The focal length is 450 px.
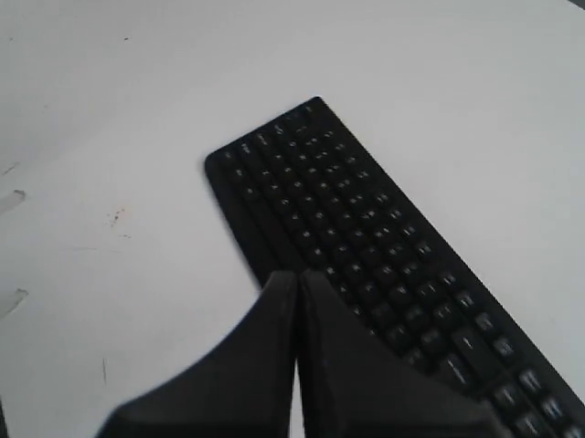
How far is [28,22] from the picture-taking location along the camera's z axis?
609 millimetres

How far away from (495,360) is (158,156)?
35.2 centimetres

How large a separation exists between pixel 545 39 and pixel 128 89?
46.1 cm

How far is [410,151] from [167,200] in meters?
0.238

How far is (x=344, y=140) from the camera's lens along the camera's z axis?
0.424m

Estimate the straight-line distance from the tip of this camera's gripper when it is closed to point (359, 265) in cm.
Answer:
24.2

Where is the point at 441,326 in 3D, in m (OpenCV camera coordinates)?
(0.107, 0.090, 0.323)

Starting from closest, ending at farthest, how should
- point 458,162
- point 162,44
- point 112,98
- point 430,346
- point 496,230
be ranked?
point 430,346 < point 496,230 < point 458,162 < point 112,98 < point 162,44

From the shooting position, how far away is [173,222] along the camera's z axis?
16.62 inches

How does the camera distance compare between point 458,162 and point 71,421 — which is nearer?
point 71,421

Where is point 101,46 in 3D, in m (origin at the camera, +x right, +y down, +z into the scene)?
(-0.237, -0.191, 0.565)

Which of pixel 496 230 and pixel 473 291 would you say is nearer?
pixel 473 291

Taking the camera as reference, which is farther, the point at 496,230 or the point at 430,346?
the point at 496,230

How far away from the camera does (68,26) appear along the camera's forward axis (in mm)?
594

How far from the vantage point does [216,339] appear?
0.361m

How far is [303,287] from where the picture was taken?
0.339 feet

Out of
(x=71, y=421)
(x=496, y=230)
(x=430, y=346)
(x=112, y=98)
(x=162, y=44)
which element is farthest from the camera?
(x=162, y=44)

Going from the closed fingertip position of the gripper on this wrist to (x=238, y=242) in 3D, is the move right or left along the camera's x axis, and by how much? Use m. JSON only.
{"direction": "left", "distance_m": 0.048}

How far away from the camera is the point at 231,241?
40.5 cm

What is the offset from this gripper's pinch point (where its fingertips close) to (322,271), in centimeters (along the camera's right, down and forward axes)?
(2.3, 2.3, 23.8)

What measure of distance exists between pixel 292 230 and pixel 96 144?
24.6 cm

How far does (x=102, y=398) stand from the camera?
35.0 cm

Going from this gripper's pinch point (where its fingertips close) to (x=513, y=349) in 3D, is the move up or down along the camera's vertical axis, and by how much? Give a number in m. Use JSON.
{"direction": "down", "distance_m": 0.070}

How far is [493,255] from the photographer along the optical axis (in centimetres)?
37.1

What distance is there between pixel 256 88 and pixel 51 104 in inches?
9.38

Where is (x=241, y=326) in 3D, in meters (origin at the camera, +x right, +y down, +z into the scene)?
(-0.009, 0.024, 0.086)

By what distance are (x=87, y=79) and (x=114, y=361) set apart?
33.7 cm
